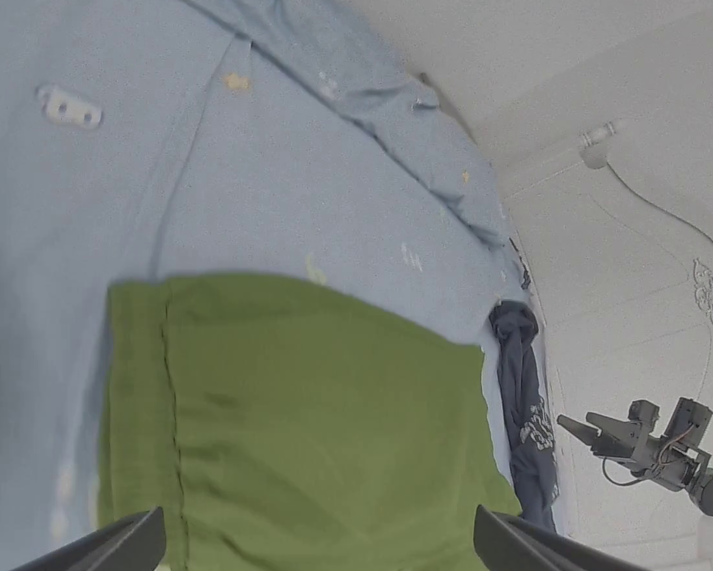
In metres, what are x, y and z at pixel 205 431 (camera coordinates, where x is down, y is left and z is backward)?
(0.067, 0.070, -0.137)

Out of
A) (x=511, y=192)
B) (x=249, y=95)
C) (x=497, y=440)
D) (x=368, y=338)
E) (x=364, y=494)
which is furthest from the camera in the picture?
(x=511, y=192)

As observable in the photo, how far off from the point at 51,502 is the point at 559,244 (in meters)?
1.315

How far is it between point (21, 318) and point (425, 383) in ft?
1.022

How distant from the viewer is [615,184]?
1006 mm

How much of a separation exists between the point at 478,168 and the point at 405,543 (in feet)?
2.674

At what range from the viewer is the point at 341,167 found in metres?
0.419

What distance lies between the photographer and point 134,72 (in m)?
0.227

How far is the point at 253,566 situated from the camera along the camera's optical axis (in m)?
0.119

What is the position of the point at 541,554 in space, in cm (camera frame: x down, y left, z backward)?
(6.0, -4.6, -5.8)

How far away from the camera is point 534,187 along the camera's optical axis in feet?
4.034

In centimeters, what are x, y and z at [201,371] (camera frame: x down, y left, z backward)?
(4.2, 7.9, -15.7)

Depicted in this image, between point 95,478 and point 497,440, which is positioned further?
point 497,440

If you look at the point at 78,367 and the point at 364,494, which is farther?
the point at 364,494

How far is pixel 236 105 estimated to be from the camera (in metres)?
0.311

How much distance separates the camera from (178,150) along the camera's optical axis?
0.232m

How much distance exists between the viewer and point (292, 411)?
0.594ft

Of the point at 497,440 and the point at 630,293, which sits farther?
the point at 630,293

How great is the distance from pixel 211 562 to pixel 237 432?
64 millimetres

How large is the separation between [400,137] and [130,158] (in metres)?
0.470

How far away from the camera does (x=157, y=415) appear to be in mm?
127

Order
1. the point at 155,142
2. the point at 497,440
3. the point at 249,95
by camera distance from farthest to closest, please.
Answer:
the point at 497,440 > the point at 249,95 > the point at 155,142

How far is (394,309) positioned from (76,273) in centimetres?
30.0
